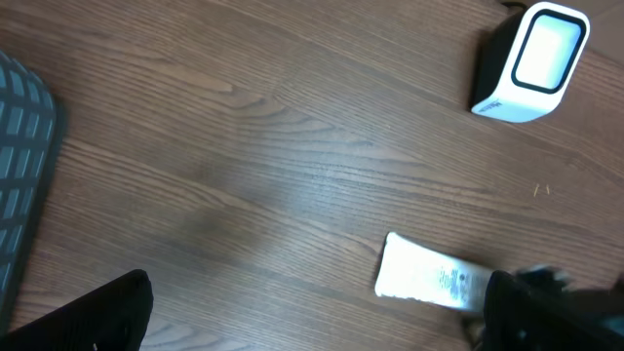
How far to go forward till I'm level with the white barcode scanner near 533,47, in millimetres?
318 millimetres in the pointing direction.
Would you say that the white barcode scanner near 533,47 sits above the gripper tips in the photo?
Yes.
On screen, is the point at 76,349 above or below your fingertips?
In the camera image, the point at 76,349 is below the fingertips.
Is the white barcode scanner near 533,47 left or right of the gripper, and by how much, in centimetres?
It comes to 25.3 centimetres right.
